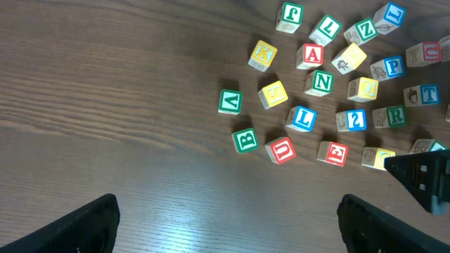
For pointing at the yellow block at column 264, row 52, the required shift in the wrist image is up.
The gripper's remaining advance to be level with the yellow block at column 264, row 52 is 27.3cm.
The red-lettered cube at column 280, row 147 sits 32.4cm from the camera.
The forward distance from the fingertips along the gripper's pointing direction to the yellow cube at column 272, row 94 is 24.4cm.
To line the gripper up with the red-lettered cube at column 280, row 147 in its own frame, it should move 7.6cm right and 9.7cm down.
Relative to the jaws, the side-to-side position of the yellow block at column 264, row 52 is 5.5cm right.
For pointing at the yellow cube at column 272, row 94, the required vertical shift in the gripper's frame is down.
